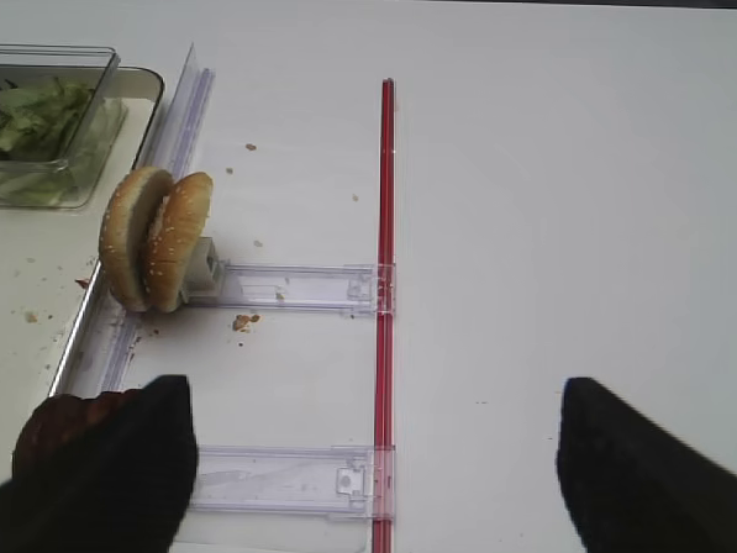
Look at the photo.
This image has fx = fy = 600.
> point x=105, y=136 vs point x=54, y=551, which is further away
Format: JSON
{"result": "point x=105, y=136"}
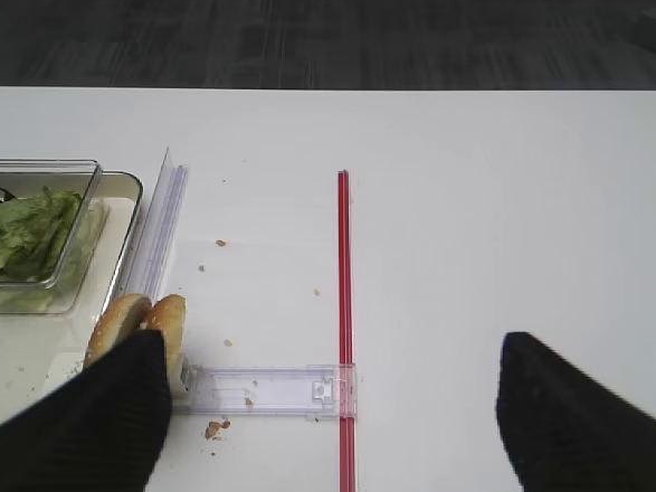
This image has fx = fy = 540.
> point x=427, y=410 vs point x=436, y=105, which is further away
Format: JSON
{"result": "point x=436, y=105"}
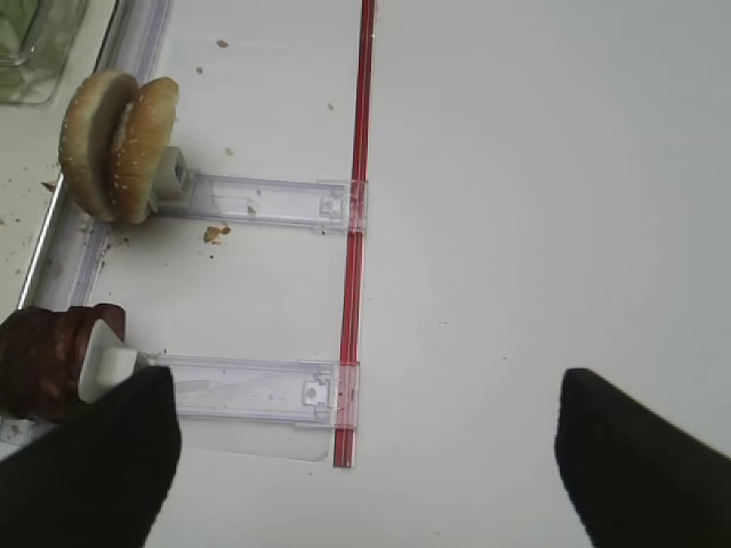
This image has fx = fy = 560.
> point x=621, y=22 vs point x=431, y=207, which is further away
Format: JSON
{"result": "point x=621, y=22"}
